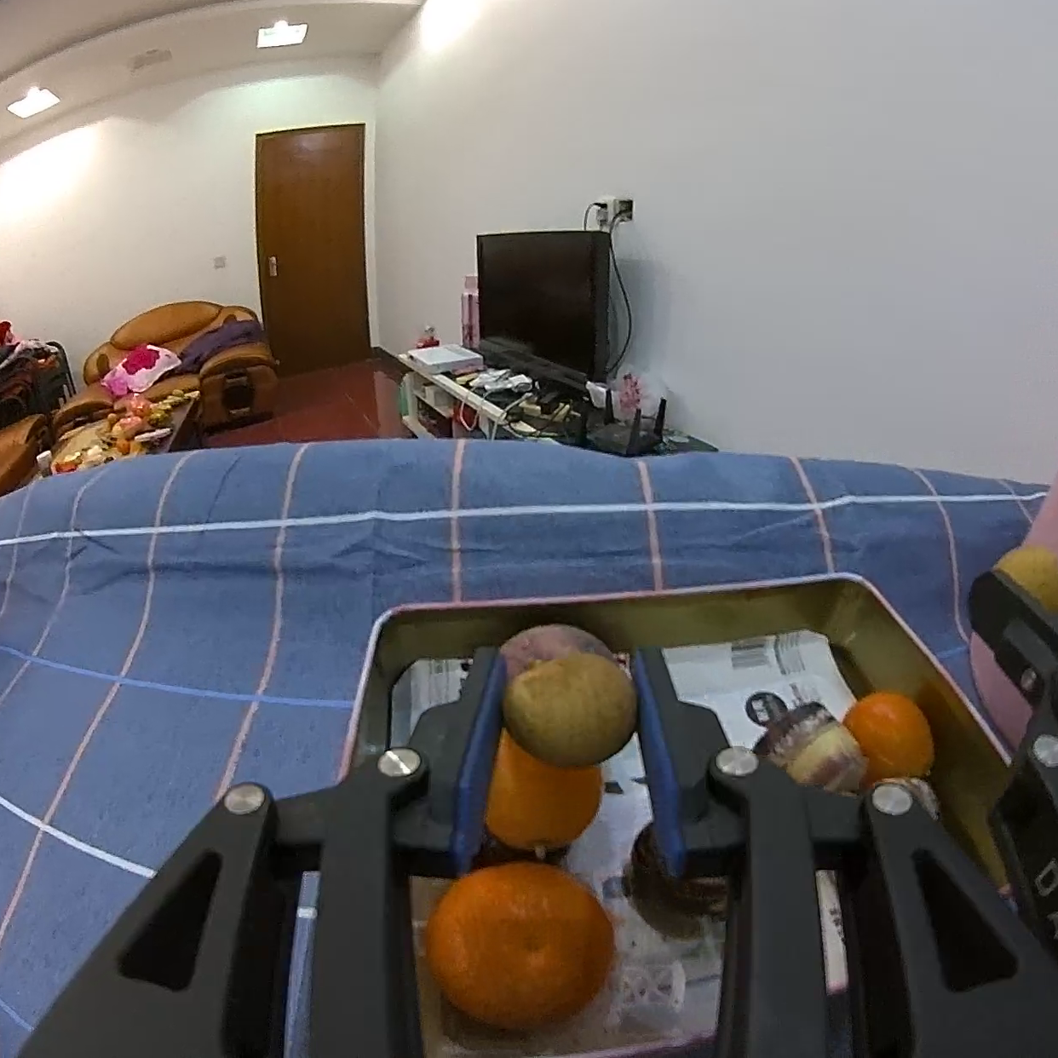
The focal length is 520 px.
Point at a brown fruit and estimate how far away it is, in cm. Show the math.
Location: (570, 710)
Opposite edges: (508, 729), (636, 695)
Size in pixels = √((636 - 508)² + (729 - 695)²) = 132 px
True size ≈ 2.8 cm
Depth = focal length · true size / size in pixels = 520 · 2.8 / 132 = 11.0 cm
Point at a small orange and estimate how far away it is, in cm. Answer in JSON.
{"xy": [518, 940], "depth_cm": 9.2}
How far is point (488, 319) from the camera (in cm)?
189.5
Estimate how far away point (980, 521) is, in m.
0.246
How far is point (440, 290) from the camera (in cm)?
265.4
